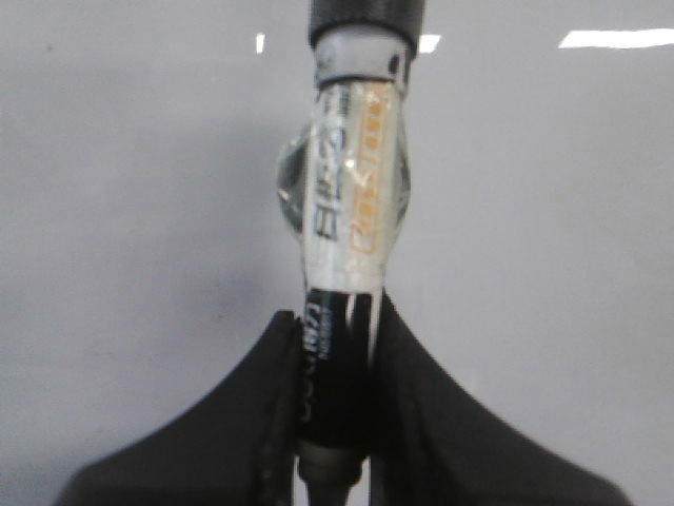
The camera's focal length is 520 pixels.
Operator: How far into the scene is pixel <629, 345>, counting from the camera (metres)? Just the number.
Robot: 0.23
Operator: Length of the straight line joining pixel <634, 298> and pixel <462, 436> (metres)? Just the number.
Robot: 0.19
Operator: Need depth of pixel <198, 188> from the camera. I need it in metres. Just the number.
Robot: 0.18
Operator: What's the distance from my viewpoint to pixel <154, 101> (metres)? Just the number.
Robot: 0.17
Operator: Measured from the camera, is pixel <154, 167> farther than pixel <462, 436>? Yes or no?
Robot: yes
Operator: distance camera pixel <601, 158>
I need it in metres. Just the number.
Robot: 0.20
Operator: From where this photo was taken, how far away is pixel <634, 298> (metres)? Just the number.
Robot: 0.23
